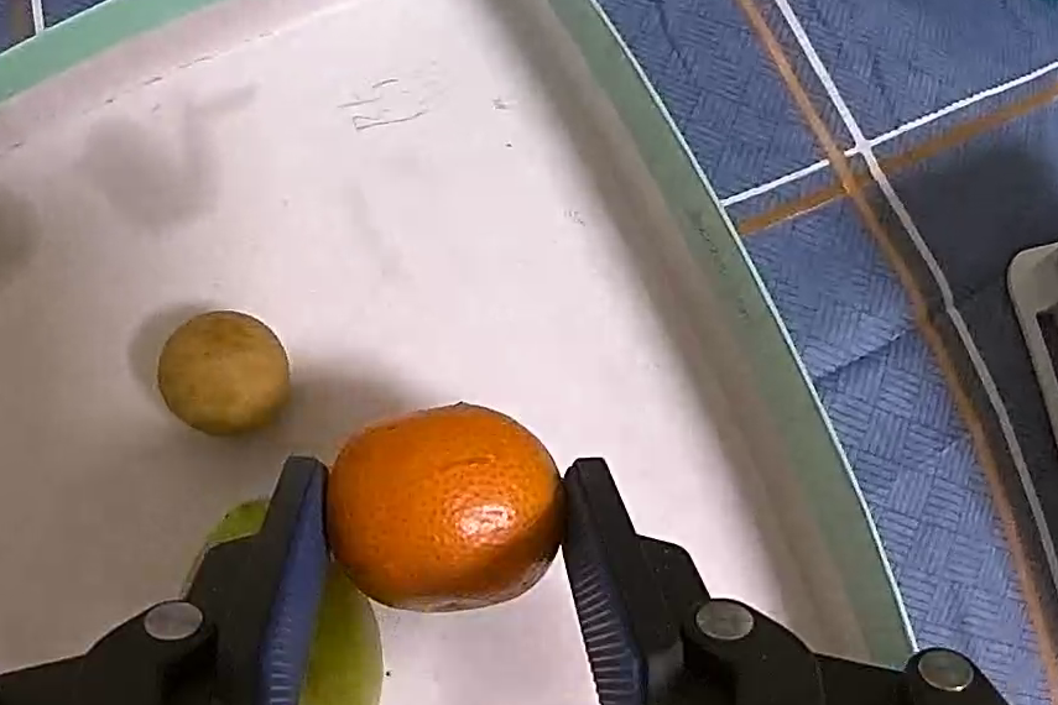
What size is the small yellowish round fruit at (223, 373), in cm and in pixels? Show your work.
Actual size ≈ 2.5 cm
Endpoints: (223, 311), (223, 434)
Size in pixels = 434 - 311 = 123 px
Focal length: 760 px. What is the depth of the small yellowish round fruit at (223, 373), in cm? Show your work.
Distance = focal length · actual size / size in pixels = 760 · 2.5 / 123 = 15.4 cm
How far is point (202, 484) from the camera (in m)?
0.155
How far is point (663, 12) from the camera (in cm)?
18.6
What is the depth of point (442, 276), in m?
0.167
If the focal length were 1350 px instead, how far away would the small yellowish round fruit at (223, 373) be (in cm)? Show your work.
Distance = focal length · actual size / size in pixels = 1350 · 2.5 / 123 = 27.4 cm
